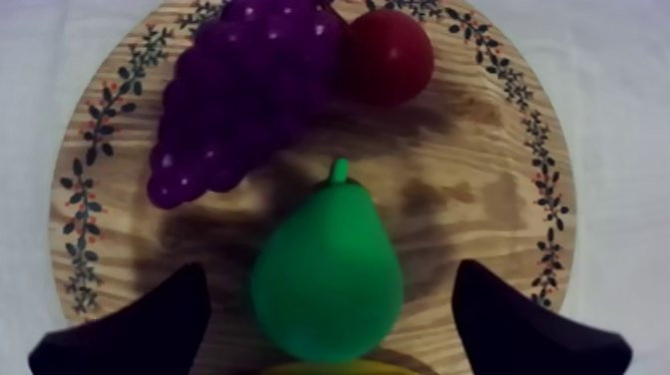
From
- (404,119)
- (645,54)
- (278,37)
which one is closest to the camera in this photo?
(278,37)

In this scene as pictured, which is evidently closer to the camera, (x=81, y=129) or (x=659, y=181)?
(x=81, y=129)

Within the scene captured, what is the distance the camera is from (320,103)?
156 mm

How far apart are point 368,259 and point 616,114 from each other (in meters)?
0.238

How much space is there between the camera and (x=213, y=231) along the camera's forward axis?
0.180 metres

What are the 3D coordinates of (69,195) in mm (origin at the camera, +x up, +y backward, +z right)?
(-3, -155, -136)

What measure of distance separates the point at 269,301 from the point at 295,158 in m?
0.075

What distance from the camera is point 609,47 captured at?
241 millimetres

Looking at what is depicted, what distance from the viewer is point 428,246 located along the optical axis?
20.4 cm

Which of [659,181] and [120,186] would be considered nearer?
[120,186]

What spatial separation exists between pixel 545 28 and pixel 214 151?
8.93 inches

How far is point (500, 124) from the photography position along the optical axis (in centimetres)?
21.1

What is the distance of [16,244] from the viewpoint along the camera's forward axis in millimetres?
152

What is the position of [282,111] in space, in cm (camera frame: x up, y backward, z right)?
(3.0, -14.8, -2.5)

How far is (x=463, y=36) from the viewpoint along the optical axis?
0.206m

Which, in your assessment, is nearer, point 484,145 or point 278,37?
point 278,37

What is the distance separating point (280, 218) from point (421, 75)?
95 millimetres

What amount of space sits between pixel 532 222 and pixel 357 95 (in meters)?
0.129

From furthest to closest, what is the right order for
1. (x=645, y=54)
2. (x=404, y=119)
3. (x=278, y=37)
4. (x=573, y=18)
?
(x=645, y=54)
(x=573, y=18)
(x=404, y=119)
(x=278, y=37)

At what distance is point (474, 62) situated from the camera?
0.208 metres

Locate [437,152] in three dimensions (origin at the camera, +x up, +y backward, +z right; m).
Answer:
(0.020, -0.206, 0.049)

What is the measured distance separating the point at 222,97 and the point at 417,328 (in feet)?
0.506

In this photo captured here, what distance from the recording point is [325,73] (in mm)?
152
